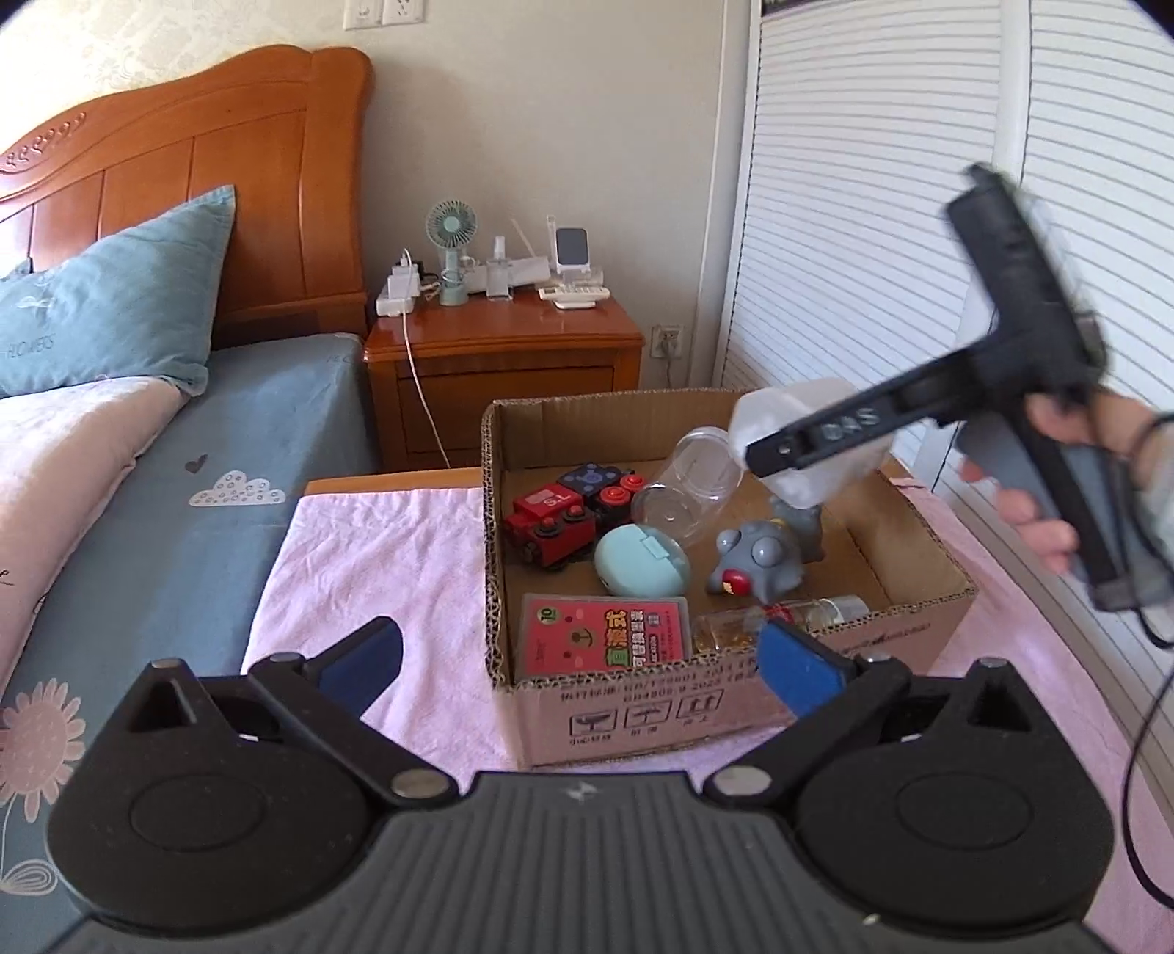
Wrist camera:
**Tell me the width of the teal round case in the real world.**
5 centimetres

**Any idea how far the wooden nightstand at column 506, row 375 is from the bed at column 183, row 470?**
53 centimetres

**I'm wondering how far the card pack at column 605, row 635 is from the red toy train at column 550, row 518.**
8 centimetres

**Guess how far the cardboard box is from the lens.**
24 centimetres

**Where along the depth axis is the card pack, counting from the camera?**
27 centimetres

